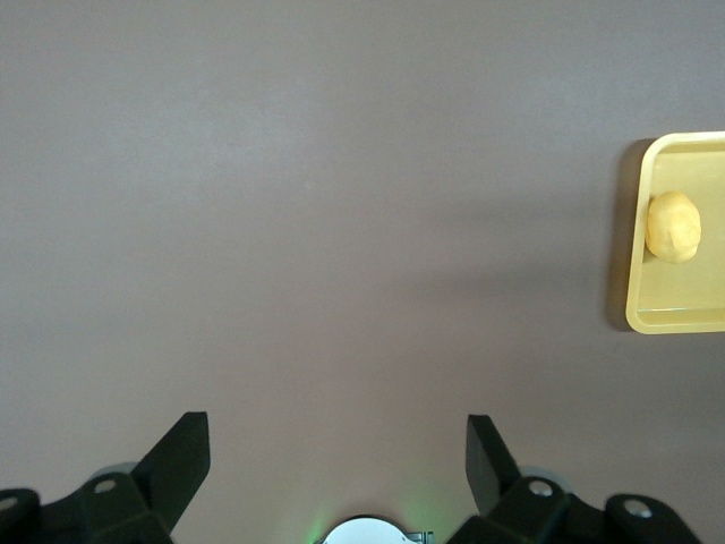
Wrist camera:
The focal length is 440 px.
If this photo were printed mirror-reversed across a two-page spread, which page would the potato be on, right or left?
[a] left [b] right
[a] left
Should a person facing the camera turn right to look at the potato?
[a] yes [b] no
[b] no
